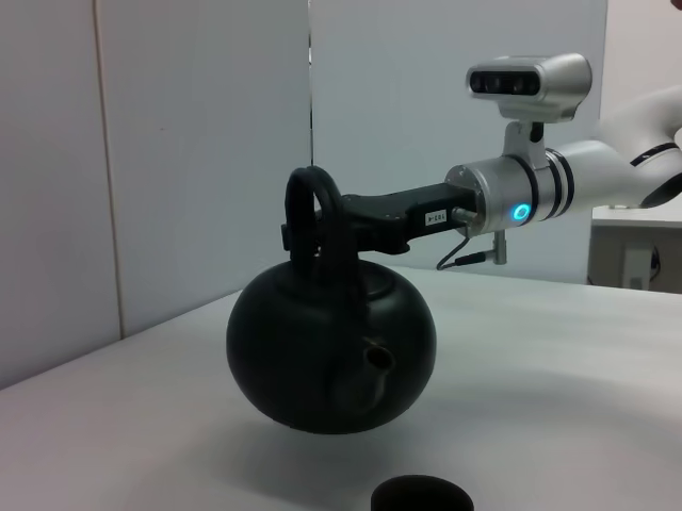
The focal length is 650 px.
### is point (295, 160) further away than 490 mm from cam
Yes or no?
Yes.

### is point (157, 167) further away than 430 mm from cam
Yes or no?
Yes.

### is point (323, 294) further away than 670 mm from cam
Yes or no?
No.

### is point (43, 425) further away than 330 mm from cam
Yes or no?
Yes.

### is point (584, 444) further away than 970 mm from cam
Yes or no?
No.

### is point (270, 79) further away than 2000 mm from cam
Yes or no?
No.

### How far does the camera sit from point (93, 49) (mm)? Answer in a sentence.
The distance between the lens and point (93, 49) is 608 mm.

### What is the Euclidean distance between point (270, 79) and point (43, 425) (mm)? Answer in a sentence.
The estimated distance from point (43, 425) to point (270, 79) is 544 mm.

